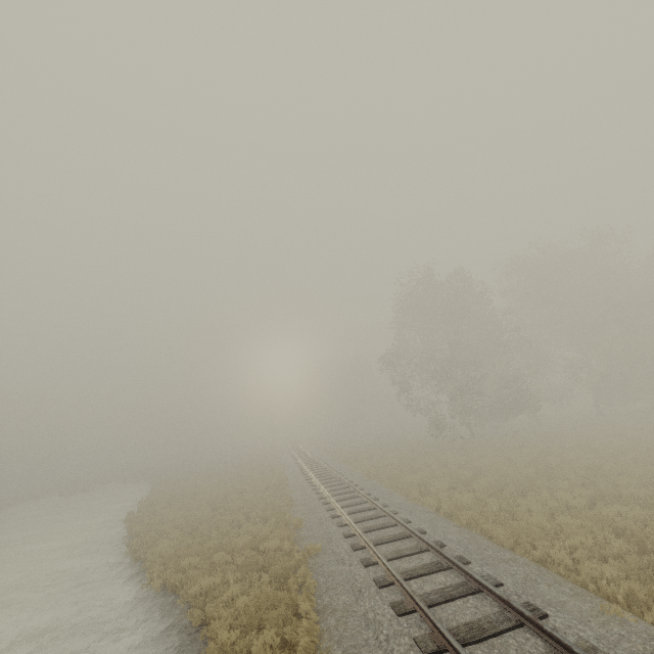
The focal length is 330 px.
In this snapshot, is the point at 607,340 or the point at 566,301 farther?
the point at 566,301

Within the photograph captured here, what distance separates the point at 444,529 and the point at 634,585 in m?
5.07

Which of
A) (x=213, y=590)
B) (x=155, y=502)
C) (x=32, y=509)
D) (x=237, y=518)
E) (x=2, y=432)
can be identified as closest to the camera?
(x=213, y=590)

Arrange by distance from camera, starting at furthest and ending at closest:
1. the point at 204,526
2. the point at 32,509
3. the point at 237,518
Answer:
the point at 32,509 → the point at 237,518 → the point at 204,526

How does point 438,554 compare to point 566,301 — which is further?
point 566,301

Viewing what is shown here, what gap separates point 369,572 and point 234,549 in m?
6.67

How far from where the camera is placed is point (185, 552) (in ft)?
42.7

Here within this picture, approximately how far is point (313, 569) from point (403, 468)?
47.0ft

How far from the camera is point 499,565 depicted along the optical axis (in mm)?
8359

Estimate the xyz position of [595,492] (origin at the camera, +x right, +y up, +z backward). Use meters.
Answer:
(10.30, -6.34, -12.55)

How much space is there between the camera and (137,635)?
29.5 feet

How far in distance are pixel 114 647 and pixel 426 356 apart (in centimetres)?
3140

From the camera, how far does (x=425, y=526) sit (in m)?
11.3

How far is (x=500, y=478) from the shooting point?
1634 cm

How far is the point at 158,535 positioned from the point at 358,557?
498 inches

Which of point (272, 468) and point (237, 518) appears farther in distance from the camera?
point (272, 468)

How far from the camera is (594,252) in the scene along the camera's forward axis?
1309 inches

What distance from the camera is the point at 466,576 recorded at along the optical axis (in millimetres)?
7648

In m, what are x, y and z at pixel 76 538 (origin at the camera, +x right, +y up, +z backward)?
(-16.10, -13.54, -20.98)

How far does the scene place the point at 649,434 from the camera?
21062 mm
